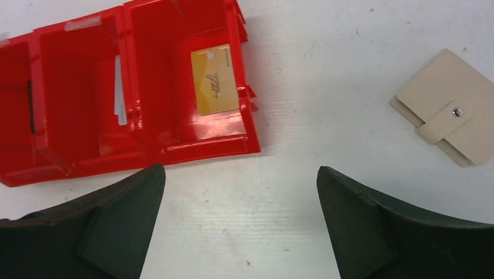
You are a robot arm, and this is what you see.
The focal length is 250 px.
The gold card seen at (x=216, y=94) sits 19.2 cm from the gripper's fingertips.
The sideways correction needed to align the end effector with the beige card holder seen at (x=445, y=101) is 21.1 cm right.
